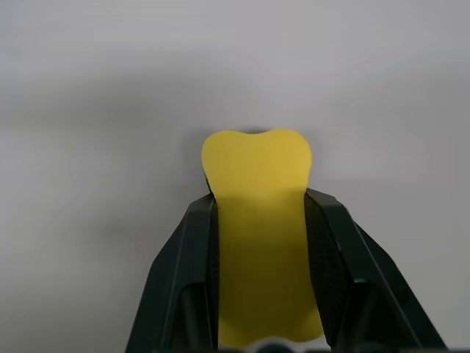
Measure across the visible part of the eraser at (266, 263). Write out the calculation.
Actual span ≈ 6.2 cm
Opposite edges: (254, 134), (273, 337)
Apparent span = sqrt((273 - 254)^2 + (337 - 134)^2) = 204 px
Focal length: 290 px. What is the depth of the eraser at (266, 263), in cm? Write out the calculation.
Depth = focal length * actual span / apparent span = 290 * 6.2 / 204 = 8.8 cm
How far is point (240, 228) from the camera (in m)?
0.087
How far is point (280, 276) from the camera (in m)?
0.084
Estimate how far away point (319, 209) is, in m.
0.078
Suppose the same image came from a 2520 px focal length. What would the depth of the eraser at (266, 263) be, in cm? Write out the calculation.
Depth = focal length * actual span / apparent span = 2520 * 6.2 / 204 = 76.6 cm
